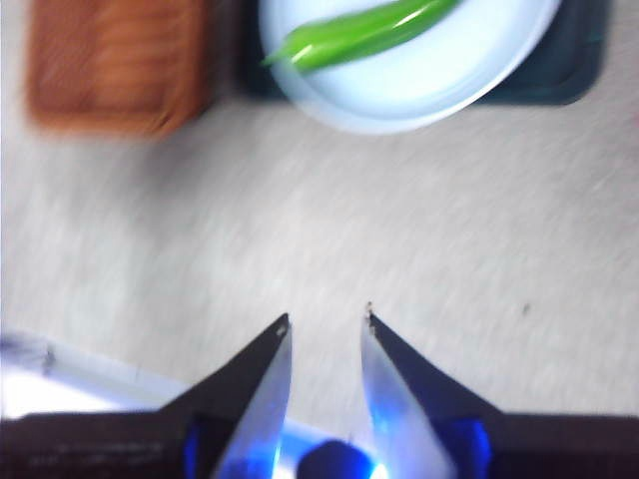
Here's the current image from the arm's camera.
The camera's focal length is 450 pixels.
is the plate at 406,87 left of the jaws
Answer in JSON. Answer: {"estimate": false}
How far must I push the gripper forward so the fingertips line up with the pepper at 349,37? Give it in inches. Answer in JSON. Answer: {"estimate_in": 8.4}
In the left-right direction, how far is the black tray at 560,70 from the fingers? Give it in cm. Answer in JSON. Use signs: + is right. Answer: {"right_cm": 14.4}
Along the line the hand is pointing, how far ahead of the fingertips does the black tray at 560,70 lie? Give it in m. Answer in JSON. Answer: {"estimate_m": 0.182}
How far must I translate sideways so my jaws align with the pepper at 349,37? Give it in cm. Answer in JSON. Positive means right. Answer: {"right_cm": 1.6}
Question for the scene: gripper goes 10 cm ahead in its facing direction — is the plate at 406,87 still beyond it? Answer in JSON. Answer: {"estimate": true}
